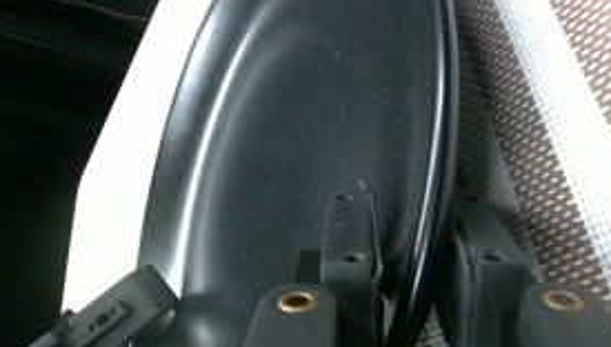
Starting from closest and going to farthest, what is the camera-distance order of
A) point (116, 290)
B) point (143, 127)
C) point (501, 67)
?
point (501, 67) < point (116, 290) < point (143, 127)

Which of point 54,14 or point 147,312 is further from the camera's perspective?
point 54,14

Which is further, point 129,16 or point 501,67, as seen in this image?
point 129,16

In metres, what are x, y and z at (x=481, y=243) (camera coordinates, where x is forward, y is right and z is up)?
(0.073, 0.028, -0.011)

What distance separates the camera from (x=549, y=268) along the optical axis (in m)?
0.092

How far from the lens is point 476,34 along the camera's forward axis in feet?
0.397

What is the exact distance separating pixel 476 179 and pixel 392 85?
0.105 ft

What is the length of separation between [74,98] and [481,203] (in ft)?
5.871

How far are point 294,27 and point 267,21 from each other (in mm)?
25

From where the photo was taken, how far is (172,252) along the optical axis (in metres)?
0.240

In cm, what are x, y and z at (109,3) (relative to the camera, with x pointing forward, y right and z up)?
(158.6, -59.6, 52.3)

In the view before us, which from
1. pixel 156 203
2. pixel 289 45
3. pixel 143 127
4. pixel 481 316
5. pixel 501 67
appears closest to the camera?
pixel 481 316

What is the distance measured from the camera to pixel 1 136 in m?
1.522

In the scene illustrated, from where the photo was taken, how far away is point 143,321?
0.698ft

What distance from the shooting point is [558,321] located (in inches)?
2.32

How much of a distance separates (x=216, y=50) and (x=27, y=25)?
59.28 inches

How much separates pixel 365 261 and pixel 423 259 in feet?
0.034

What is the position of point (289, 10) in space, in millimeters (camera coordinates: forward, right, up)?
(200, -6, 66)

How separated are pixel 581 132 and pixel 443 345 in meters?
0.057

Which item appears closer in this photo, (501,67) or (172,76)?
(501,67)

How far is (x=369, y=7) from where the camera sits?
144mm

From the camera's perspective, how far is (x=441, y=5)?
89 mm

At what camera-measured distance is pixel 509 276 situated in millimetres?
68
